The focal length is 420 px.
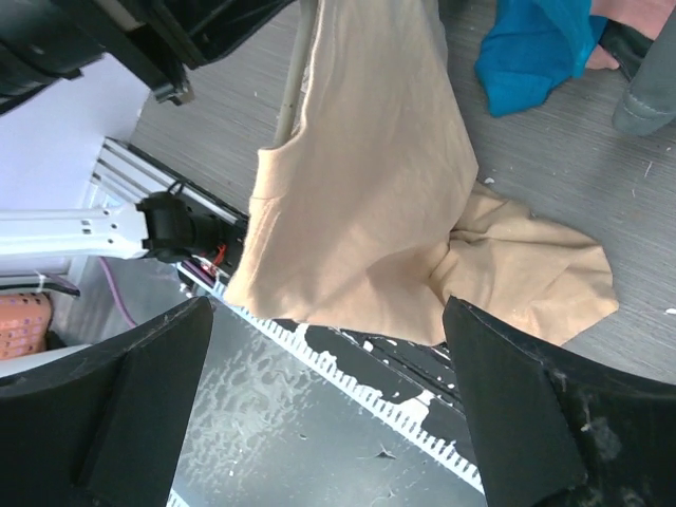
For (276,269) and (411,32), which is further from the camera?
(411,32)

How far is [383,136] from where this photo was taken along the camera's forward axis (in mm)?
286

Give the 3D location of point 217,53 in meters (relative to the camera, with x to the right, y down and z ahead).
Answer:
(-0.057, -0.102, 0.205)

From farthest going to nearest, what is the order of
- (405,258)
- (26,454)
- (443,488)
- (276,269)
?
1. (443,488)
2. (405,258)
3. (276,269)
4. (26,454)

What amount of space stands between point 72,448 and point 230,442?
635 millimetres

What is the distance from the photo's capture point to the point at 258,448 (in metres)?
0.621

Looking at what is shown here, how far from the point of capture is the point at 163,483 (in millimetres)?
109

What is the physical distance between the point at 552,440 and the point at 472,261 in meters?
0.399

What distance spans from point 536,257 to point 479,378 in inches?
14.41

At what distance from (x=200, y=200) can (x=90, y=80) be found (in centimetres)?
28.7

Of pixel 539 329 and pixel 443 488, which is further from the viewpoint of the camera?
pixel 443 488

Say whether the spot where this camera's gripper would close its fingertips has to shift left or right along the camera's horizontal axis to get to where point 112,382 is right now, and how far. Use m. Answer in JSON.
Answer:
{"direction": "left", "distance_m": 0.043}

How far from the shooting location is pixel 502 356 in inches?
3.95

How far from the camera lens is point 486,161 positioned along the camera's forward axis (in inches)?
19.22

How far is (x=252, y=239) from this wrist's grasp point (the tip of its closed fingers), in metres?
0.098

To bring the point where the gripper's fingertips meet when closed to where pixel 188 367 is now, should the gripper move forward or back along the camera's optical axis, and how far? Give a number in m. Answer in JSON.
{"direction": "back", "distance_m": 0.022}

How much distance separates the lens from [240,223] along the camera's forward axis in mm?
637

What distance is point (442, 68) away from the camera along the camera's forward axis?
1.063 ft

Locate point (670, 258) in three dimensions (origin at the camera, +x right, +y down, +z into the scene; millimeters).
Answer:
(341, 0, 414)

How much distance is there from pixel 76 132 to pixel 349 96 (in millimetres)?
674

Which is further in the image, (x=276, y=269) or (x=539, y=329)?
(x=539, y=329)

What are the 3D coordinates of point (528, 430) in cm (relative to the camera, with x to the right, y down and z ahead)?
(4.2, 3.7, 8.7)

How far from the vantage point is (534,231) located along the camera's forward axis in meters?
0.441

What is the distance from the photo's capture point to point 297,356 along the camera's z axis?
23.39 inches

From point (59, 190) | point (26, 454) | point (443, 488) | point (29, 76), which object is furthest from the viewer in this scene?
point (59, 190)

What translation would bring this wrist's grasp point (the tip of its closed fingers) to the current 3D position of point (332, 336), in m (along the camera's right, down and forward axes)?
(0.002, 0.090, 0.422)
